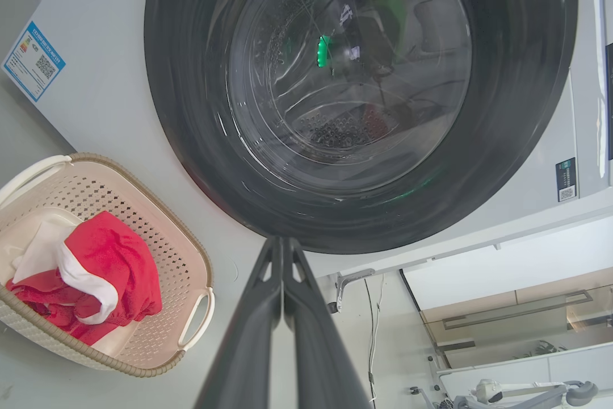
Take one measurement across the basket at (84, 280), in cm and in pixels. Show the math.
Actual size ≈ 22.1 cm
Opposite edges: (36, 343), (153, 194)
Size in the image = √((153 − 36)² + (343 − 194)²) = 189 px
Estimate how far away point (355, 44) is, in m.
0.343
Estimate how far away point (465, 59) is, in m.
0.309
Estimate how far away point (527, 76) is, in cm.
26.9
